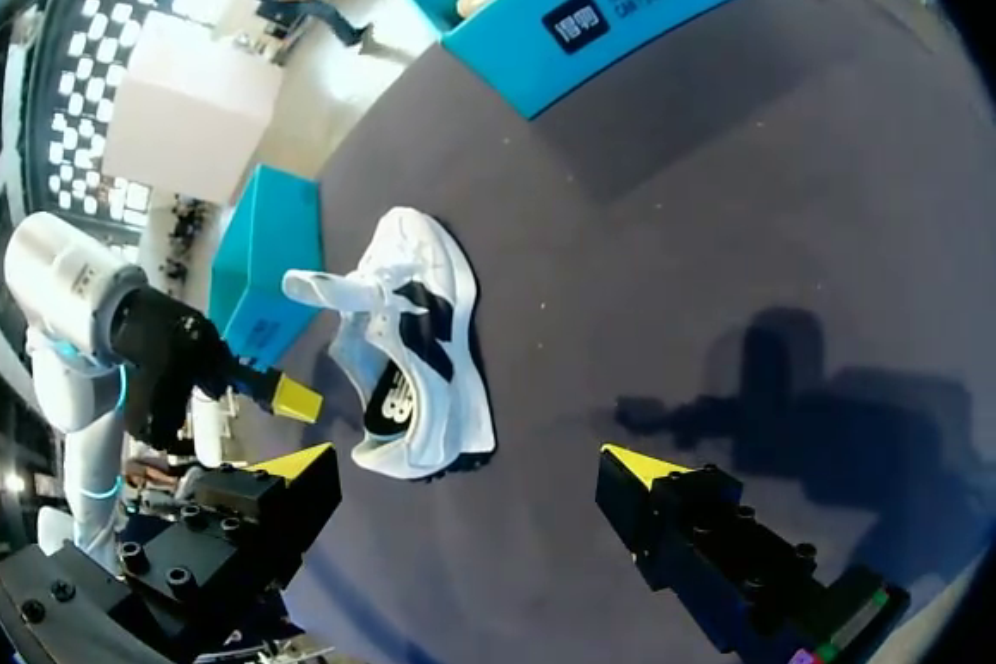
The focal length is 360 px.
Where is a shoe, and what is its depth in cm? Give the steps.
Pixel: (405, 305)
Edge pixels: (366, 252), (453, 465)
Apparent span = √((453 - 366)² + (465 - 252)²) = 230 px
Physical span ≈ 21.3 cm
Depth = focal length × physical span / apparent span = 360 × 21.3 / 230 = 33.3 cm
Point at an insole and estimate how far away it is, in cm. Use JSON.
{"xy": [389, 408], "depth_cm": 30.7}
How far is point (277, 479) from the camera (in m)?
0.073
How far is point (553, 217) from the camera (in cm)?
32.0
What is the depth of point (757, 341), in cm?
19.7
